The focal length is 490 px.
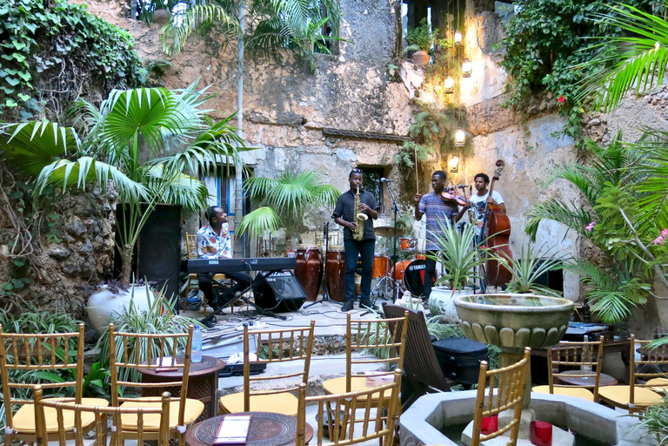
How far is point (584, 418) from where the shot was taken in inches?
86.9

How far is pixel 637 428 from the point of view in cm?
186

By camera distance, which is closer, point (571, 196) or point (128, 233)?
point (128, 233)

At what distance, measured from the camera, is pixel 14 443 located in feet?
8.18

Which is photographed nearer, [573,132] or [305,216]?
[573,132]

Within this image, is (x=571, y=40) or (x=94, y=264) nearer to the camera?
(x=94, y=264)

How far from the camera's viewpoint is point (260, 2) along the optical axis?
22.8 feet

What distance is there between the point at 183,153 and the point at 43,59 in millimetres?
1321

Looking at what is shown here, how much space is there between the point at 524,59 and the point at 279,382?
5.12 meters

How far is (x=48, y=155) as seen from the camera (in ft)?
11.7

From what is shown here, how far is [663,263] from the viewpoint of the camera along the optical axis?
2.40 m

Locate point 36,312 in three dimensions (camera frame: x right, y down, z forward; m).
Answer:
(-2.15, 0.64, 3.56)

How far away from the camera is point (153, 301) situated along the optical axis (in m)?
3.82

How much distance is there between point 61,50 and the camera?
3879 millimetres

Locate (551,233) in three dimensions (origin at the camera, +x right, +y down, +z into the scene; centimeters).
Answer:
(281, 14, 637)

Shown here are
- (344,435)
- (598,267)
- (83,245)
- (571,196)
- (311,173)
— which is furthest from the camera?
(311,173)

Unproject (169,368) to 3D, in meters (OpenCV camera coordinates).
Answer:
(-0.92, 0.82, 2.76)

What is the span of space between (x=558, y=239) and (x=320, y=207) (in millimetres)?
3403

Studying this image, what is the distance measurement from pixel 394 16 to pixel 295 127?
9.08 feet

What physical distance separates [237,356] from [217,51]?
197 inches

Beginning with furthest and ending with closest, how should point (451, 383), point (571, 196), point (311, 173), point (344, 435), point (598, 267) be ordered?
point (311, 173)
point (571, 196)
point (598, 267)
point (451, 383)
point (344, 435)

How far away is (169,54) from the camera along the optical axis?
683cm

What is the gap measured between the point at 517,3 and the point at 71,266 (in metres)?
5.99
